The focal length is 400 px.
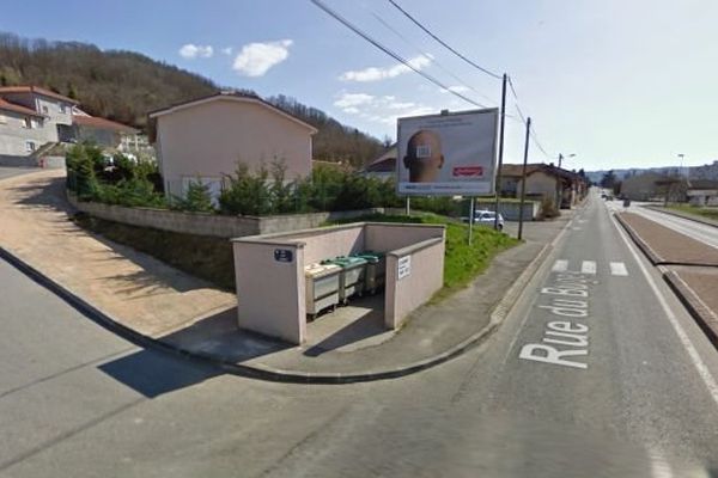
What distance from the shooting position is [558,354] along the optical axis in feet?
18.5

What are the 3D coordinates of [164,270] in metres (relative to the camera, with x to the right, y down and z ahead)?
(-4.62, 0.75, 9.45)

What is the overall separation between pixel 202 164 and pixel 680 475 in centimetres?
1827

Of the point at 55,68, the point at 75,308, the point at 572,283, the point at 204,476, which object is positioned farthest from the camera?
the point at 55,68

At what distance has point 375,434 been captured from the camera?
373cm

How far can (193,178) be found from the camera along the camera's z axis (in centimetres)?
1742

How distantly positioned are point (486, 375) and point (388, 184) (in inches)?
496

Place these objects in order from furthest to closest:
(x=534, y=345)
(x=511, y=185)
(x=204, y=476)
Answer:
(x=511, y=185) → (x=534, y=345) → (x=204, y=476)

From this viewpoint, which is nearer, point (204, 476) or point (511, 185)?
point (204, 476)

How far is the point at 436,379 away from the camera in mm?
4945

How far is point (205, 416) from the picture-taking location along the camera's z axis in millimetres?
4051

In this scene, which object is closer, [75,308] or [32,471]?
[32,471]

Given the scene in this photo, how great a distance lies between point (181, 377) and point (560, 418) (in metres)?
4.34

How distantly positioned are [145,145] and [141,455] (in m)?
55.4

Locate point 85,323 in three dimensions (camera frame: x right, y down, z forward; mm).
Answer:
(-4504, 1390, 6551)

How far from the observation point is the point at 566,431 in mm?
3760

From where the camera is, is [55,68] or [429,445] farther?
[55,68]

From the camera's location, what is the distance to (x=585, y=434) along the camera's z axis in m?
3.72

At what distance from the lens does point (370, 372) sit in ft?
16.3

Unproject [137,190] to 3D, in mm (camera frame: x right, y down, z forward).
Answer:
(-7409, -1618, 13273)

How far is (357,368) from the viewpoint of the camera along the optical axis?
5.07 metres

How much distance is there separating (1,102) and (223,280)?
1974 inches

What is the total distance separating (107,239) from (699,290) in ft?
50.8
